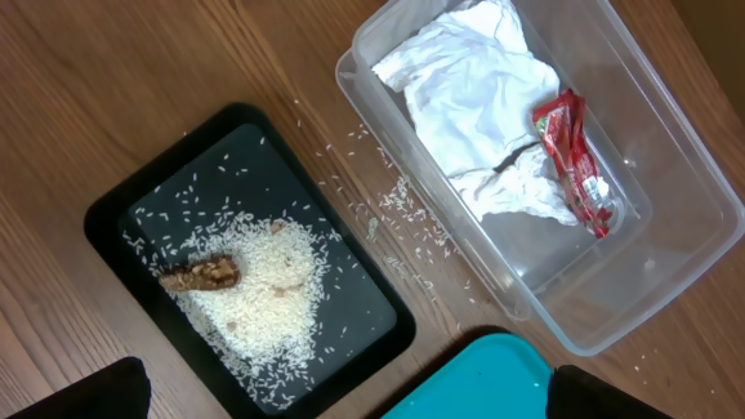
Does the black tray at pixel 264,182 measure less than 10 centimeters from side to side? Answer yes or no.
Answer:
no
